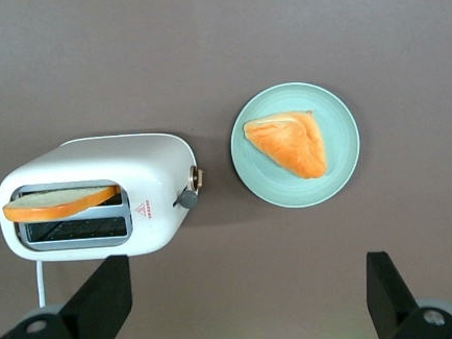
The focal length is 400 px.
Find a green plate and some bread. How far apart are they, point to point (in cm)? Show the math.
Green plate: at (269, 179), depth ≈ 65.2 cm
Bread: at (290, 137), depth ≈ 60.0 cm
Offset across the image ≈ 7.9 cm
Depth offset = 65.2 - 60.0 = 5.2 cm
Straight-line distance = sqrt(offset across the image^2 + depth offset^2) = sqrt(7.9^2 + 5.2^2) = 9.5 cm
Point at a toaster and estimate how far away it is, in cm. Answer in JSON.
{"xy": [153, 173], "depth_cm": 49.9}
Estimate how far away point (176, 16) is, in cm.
61.8
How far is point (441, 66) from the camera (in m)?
0.627
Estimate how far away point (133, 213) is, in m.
0.498
